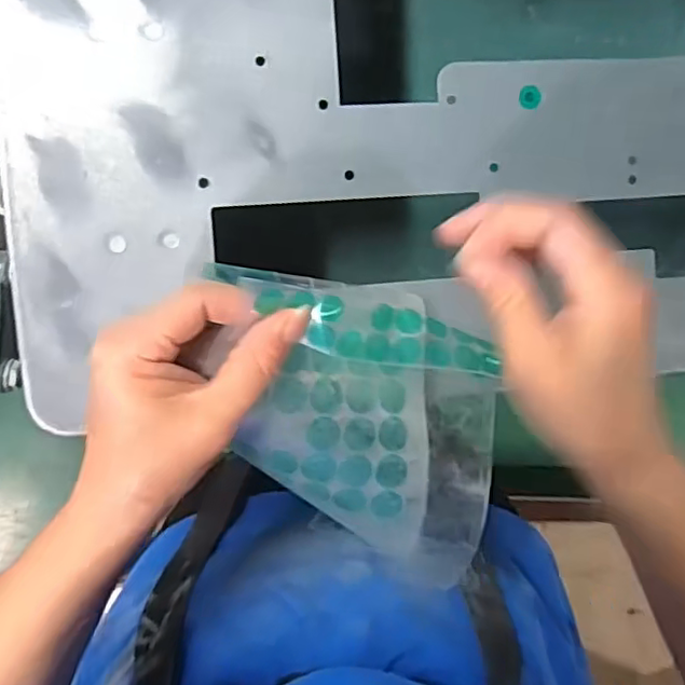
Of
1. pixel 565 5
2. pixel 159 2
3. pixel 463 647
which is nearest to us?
pixel 159 2

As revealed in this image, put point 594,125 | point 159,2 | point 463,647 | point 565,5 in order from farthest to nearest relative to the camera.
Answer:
point 565,5
point 463,647
point 594,125
point 159,2

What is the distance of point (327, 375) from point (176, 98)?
5.66 inches

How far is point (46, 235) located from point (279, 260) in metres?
0.164

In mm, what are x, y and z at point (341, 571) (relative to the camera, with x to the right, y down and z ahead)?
(1, 129, 404)

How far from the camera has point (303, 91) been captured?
0.293m

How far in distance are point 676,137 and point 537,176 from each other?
0.259ft

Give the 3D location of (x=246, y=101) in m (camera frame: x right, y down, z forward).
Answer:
(-0.044, -0.114, 0.291)

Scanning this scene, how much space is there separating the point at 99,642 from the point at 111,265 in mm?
276

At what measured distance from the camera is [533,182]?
1.034ft

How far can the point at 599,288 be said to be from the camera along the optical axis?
0.751 feet

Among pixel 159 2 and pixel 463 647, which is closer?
pixel 159 2

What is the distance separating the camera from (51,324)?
305 mm

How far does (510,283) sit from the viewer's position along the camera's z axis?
25.2 cm

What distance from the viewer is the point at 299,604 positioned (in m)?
0.388

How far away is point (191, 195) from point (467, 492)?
0.186 meters

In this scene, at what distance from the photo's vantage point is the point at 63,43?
279 millimetres

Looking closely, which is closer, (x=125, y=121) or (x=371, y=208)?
(x=125, y=121)

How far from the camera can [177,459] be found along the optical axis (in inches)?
9.88

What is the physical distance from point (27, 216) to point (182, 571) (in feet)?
0.817

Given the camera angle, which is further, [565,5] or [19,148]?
[565,5]

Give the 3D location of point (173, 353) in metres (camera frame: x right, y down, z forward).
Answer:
(-0.061, 0.001, 0.243)

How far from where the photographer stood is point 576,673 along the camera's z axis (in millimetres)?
425
